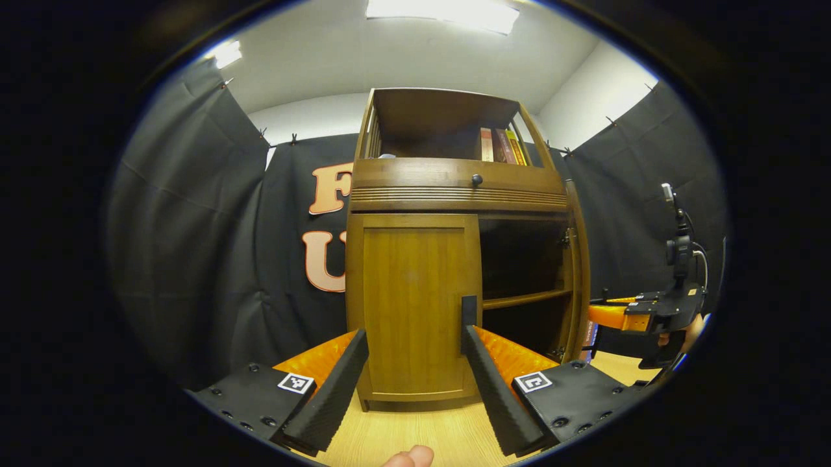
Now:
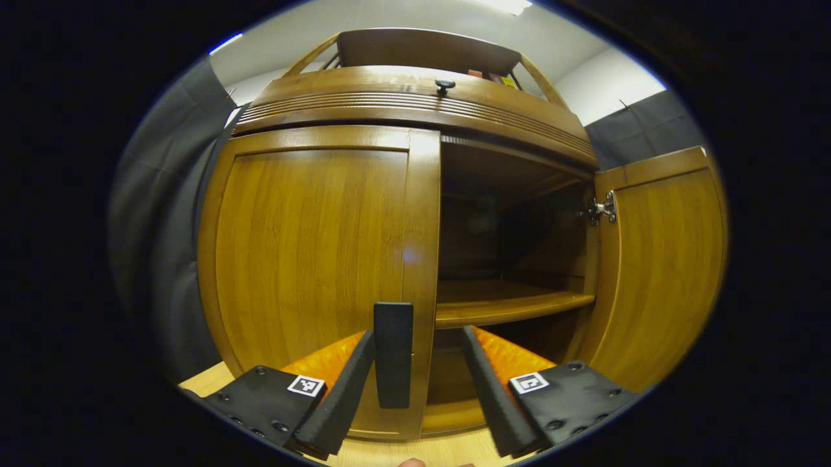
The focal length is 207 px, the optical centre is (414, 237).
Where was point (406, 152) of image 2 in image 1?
[463, 229]
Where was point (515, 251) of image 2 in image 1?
[523, 266]
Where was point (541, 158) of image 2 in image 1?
[530, 217]
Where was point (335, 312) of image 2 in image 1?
[438, 306]
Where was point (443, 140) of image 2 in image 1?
[479, 218]
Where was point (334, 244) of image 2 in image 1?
[436, 275]
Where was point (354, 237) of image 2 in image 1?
[445, 270]
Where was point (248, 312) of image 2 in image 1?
[387, 315]
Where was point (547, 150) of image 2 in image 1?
[533, 211]
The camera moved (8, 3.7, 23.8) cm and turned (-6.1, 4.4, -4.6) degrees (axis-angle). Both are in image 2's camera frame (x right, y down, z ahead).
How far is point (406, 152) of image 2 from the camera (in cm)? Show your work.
In image 1: (463, 229)
Lens distortion: too large to triangulate
Estimated depth ≈ 19.2 cm
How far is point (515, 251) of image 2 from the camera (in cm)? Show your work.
In image 1: (523, 266)
Lens distortion: too large to triangulate
Estimated depth ≈ 50.4 cm
